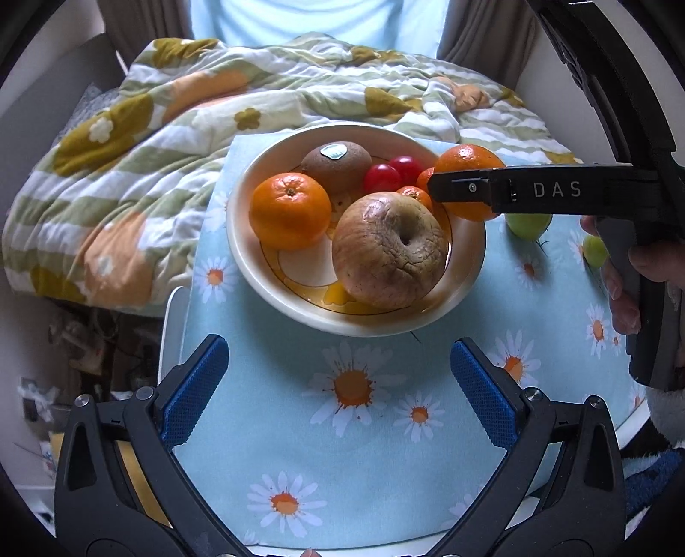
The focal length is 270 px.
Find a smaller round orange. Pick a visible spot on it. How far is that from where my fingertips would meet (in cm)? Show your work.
Where the fingertips would meet: at (340, 331), depth ≈ 13.1 cm
Smaller round orange: at (290, 211), depth ≈ 16.3 cm
Ahead = object depth − fingertip depth = 16.3 − 13.1 = 3.2 cm
Right of the fingertips ≈ -3.2 cm
Down from the fingertips ≈ -6.7 cm
Total distance = √(ahead² + right² + down²) = √(3.2² + (-3.2)² + (-6.7)²) = 8.1 cm
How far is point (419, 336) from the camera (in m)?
0.18
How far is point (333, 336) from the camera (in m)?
0.18
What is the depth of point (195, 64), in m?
0.55
